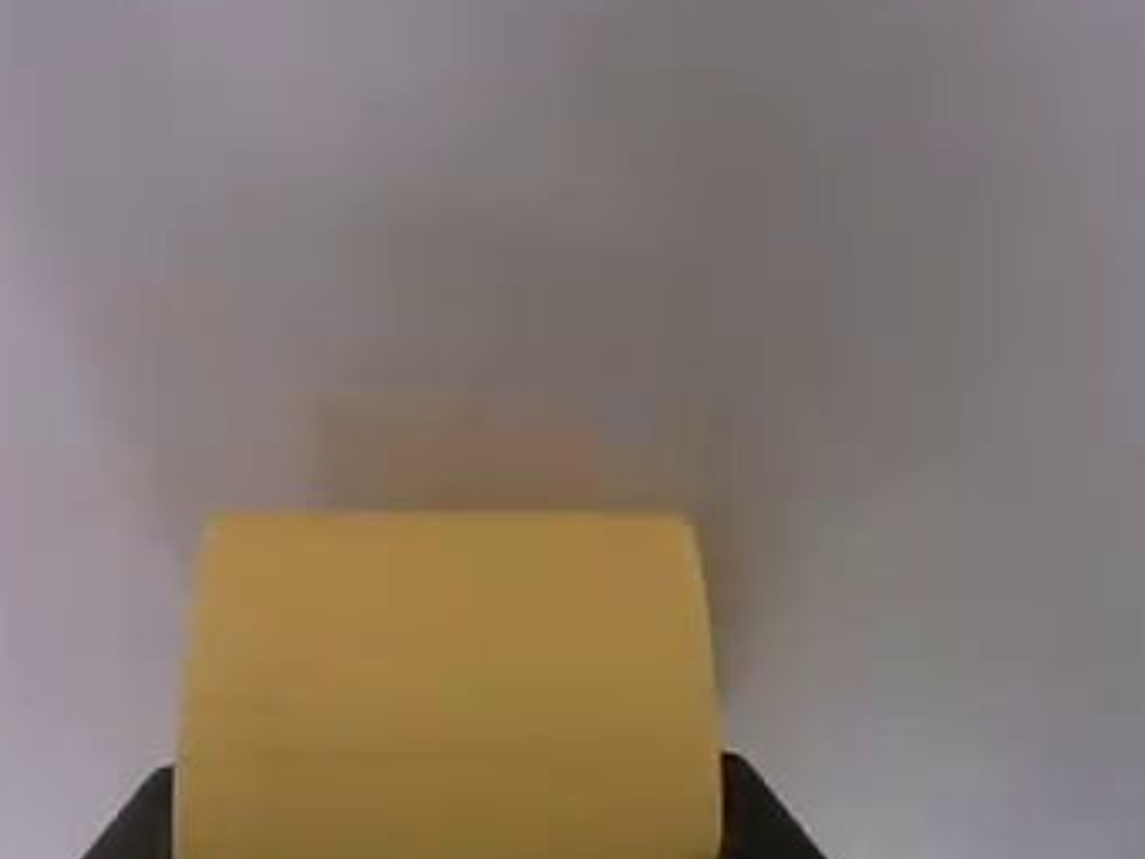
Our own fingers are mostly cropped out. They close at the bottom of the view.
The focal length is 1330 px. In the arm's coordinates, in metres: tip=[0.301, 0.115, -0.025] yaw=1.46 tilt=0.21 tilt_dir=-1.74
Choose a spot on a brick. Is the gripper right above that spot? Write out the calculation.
Brick: at (449, 709)
Going straight down, the gripper lands at: (454, 836)
Error right in the image ~ 0.003 m
Error up in the image ~ 0.020 m
Image right, in the arm's axes = (cos(yaw), sin(yaw)) = (cos(1.46), sin(1.46)) = (0.111, 0.994)
Image up, in the arm's axes = (-sin(yaw), cos(yaw)) = (-0.994, 0.111)
Move = error right * image right + error up * image up = 0.003 * (0.111, 0.994) + 0.020 * (-0.994, 0.111) = (-0.020, 0.005) m
New position = tip + move = (0.301, 0.115) + (-0.020, 0.005) = (0.281, 0.120) m
Length of the move = sqrt((-0.020)**2 + 0.005**2) = 0.021 m
Lined up (within 0.02 m)? 0.021 >= 0.02, so no
